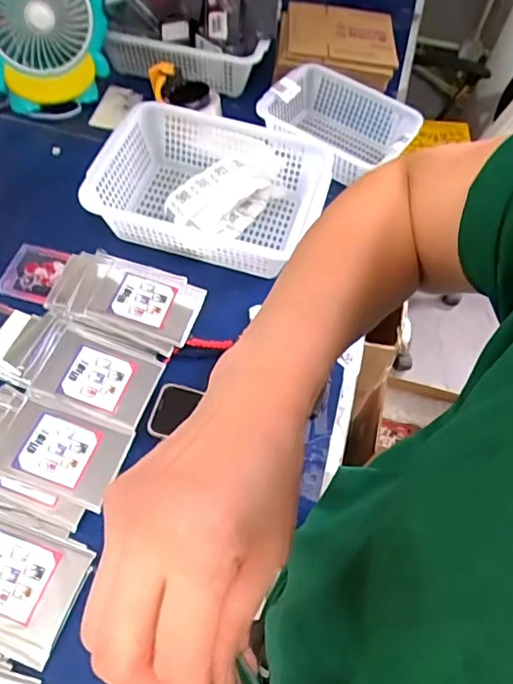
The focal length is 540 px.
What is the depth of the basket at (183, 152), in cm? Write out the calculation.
Endpoints: (95, 157), (317, 217)
Real size ≈ 37.4 cm
Apparent size = √((317 - 95)² + (217 - 157)²) = 230 px
Depth = focal length × real size / apparent size = 540 × 37.4 / 230 = 87.8 cm
